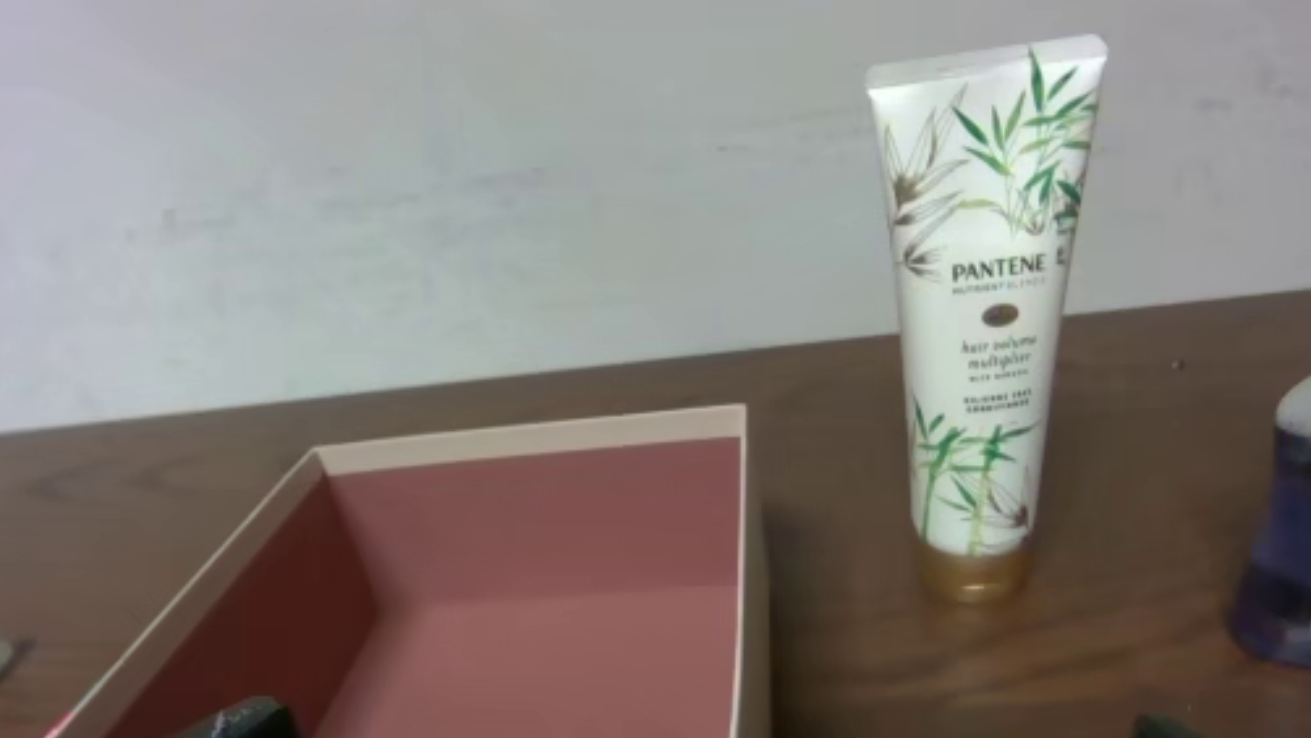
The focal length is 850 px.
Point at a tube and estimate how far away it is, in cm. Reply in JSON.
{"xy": [982, 113], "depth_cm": 26.8}
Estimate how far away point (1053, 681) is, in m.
0.31
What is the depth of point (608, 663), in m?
0.35
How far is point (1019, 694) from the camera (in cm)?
30.8
